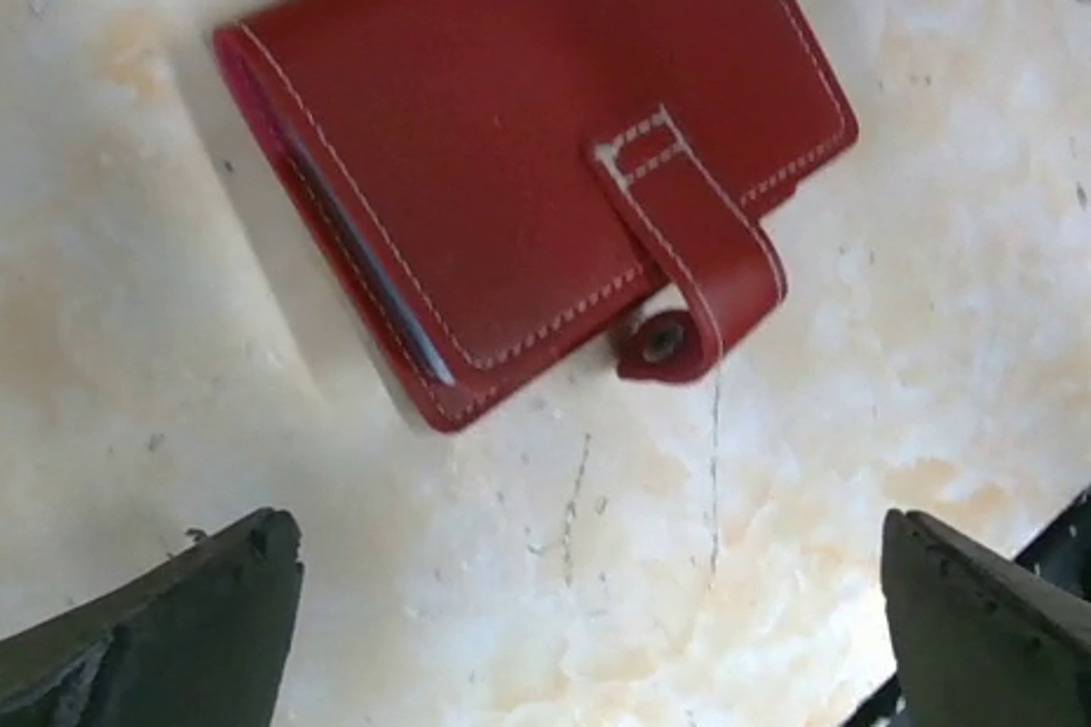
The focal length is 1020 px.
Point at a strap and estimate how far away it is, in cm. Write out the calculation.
Location: (712, 252)
Endpoints: (677, 125), (707, 372)
Span in pixels = √((707 − 677)² + (372 − 125)²) = 249 px
Physical span ≈ 4.5 cm
Distance = focal length × physical span ÷ span in pixels = 1020 × 4.5 ÷ 249 = 18.4 cm
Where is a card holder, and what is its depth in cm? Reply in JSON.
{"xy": [545, 102], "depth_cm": 17.7}
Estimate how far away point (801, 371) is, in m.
0.25
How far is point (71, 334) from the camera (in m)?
0.16
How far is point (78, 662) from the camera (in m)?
0.09
